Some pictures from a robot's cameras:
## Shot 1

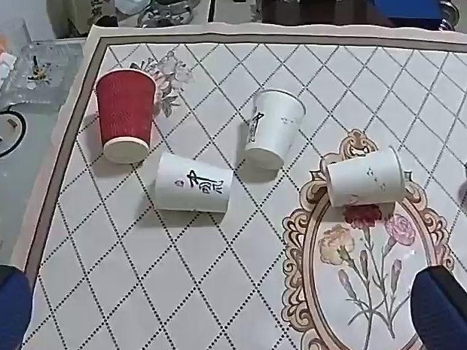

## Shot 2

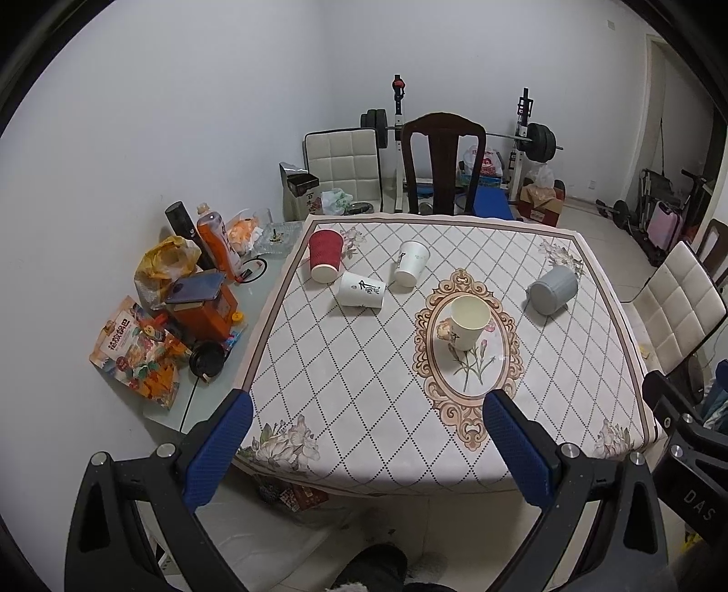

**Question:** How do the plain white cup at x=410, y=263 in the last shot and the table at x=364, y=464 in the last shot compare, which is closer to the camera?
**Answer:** I'd say the table.

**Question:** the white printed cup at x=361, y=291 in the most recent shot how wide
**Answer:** 6.2 centimeters or so.

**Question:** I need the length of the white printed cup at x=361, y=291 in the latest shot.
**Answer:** Roughly 9.2 centimeters at its longest.

